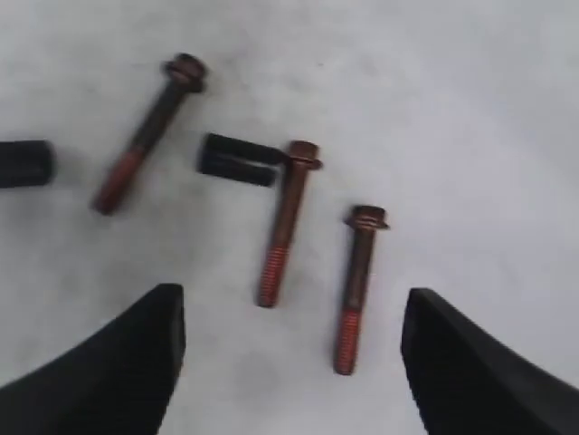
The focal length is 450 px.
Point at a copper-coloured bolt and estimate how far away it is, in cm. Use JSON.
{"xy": [366, 219], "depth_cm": 19.6}
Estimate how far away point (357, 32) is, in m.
0.229
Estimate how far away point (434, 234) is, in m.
0.222
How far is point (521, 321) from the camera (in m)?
0.226
